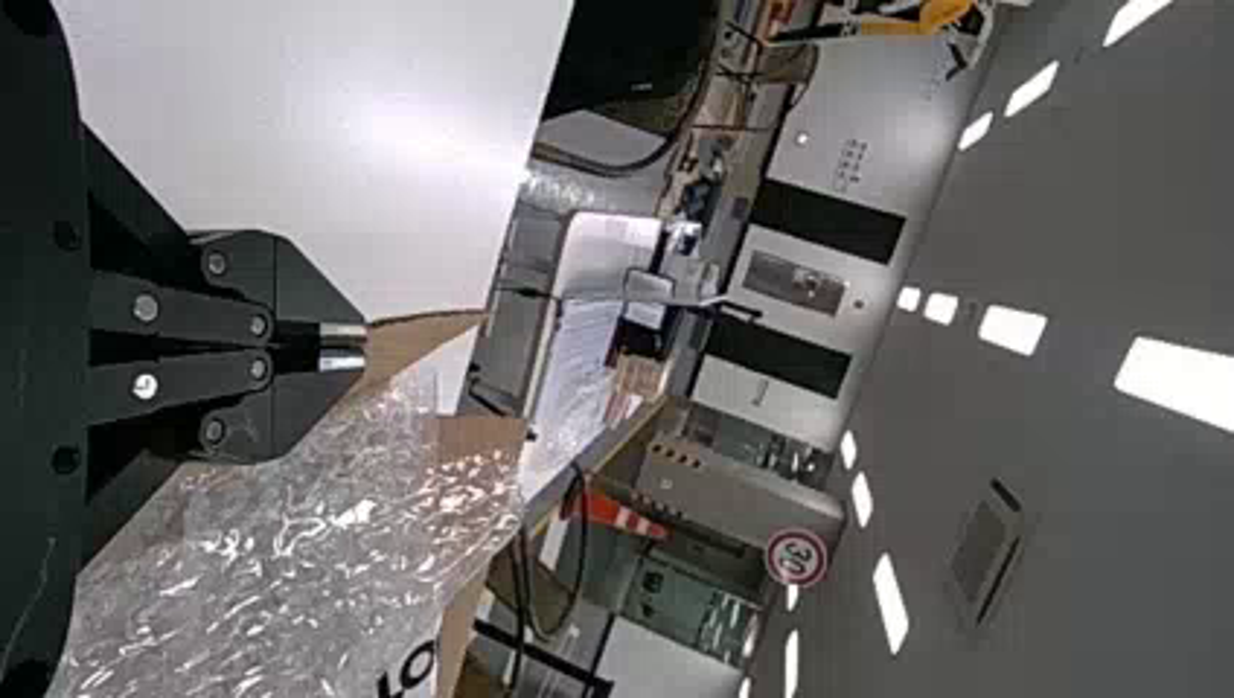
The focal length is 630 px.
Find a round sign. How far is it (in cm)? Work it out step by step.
Pixel: (795, 548)
Edges: (766, 558), (828, 558)
Span in pixels = 828 - 766 = 62 px
Actual span ≈ 44.9 cm
Depth = focal length * actual span / span in pixels = 630 * 44.9 / 62 = 456.2 cm
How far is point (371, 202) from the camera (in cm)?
37.7
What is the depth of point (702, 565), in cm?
1120.6
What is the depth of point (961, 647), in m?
3.656
